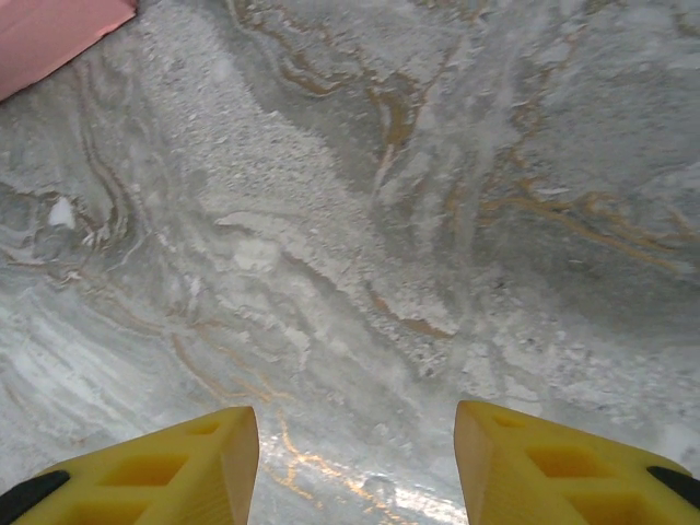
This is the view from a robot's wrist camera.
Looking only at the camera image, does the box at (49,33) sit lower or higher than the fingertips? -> higher
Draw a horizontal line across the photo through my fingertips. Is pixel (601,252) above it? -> yes
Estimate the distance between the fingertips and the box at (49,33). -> 26.2 cm
